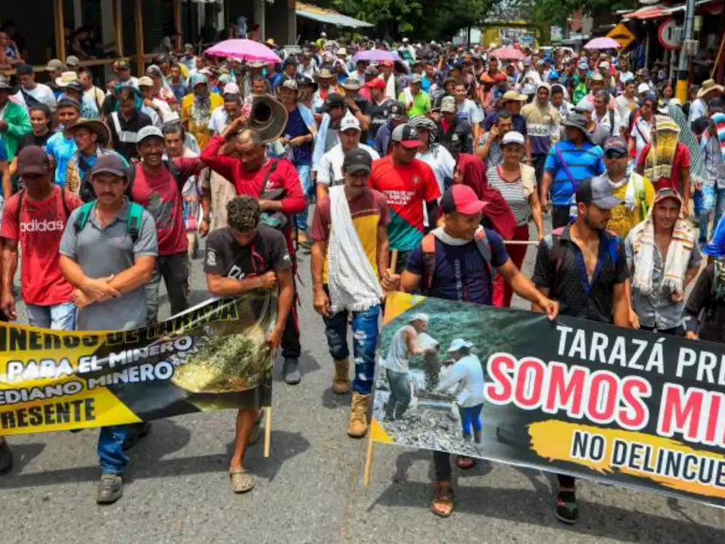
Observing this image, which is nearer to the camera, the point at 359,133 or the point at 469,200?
the point at 469,200

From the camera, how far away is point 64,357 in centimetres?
485

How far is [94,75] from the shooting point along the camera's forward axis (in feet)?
69.7

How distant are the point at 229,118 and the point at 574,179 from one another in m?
4.20

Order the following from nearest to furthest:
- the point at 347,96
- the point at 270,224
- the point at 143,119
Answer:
1. the point at 270,224
2. the point at 143,119
3. the point at 347,96

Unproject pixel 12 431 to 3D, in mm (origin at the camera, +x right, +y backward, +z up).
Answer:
(-1869, -4845, -849)

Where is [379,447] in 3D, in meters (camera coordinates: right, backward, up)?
(0.10, -5.51, -1.05)

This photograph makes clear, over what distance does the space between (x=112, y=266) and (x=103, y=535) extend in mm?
1408

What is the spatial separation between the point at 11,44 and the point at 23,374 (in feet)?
40.3

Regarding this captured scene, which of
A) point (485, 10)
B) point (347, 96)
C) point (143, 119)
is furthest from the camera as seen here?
point (485, 10)

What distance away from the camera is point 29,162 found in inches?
206

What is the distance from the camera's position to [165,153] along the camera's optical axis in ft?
24.0

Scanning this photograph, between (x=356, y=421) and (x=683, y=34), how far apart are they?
17113 millimetres

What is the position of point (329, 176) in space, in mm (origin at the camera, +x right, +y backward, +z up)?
(-257, -7156, 746)

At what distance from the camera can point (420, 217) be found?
21.3 feet

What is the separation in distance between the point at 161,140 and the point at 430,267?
2.48 meters

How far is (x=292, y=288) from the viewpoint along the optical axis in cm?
542

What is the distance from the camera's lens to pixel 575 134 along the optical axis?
8.08 m

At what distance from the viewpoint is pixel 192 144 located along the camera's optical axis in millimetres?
8169

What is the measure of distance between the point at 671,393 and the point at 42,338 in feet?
10.6

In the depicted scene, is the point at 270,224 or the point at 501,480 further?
the point at 270,224

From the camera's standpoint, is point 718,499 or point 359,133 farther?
point 359,133

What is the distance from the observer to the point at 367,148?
7.53 m
